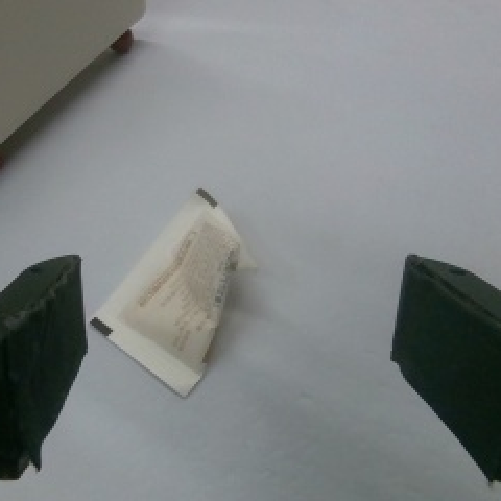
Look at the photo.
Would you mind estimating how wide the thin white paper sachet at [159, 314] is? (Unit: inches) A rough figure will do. 2 inches
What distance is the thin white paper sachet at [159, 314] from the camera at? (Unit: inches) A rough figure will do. 7 inches
